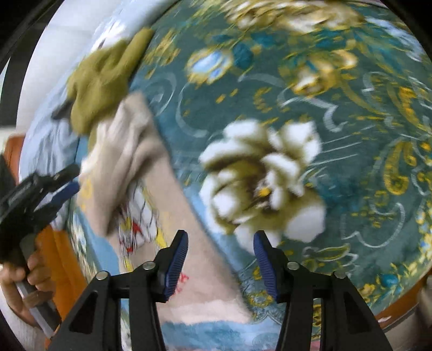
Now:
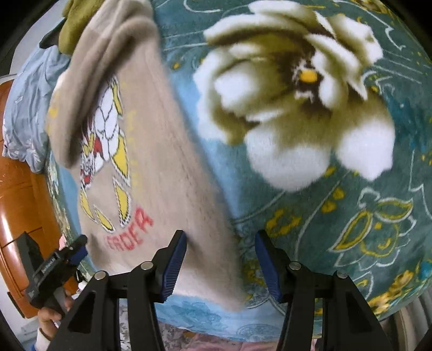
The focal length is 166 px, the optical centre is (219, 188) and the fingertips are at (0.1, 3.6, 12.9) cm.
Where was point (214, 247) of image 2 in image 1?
[225, 286]
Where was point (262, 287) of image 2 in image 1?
[262, 308]
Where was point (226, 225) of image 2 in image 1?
[231, 276]
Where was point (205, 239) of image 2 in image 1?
[219, 283]
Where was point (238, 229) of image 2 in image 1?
[239, 277]
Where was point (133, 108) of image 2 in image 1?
[163, 209]
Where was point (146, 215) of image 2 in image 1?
[184, 274]
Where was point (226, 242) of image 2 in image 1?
[232, 284]
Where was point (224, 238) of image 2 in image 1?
[230, 282]
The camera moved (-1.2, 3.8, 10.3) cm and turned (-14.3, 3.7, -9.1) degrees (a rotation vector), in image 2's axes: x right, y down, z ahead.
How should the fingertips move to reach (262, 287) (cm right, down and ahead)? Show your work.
Match in image 1: (262, 308)
Lens distortion: too large to triangulate
Depth ~ 12.2 cm
Right of the camera ~ 3.7 cm
Down from the camera ~ 8.6 cm
Offset = (right, down, depth) - fingertips = (3.7, 8.6, 12.2) - (0.1, 3.6, 12.9) = (3.6, 5.0, -0.7) cm
Would the fingertips close on that exact spot? no
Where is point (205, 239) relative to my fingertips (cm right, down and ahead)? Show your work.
Match in image 1: (219, 283)
Lens distortion: too large to triangulate
Depth ~ 12.6 cm
Right of the camera ~ -1.2 cm
Down from the camera ~ 4.0 cm
Offset = (right, down, depth) - fingertips = (-1.2, 4.0, 12.6) - (0.1, 3.6, 12.9) = (-1.3, 0.4, -0.3) cm
Would the fingertips close on that exact spot? yes
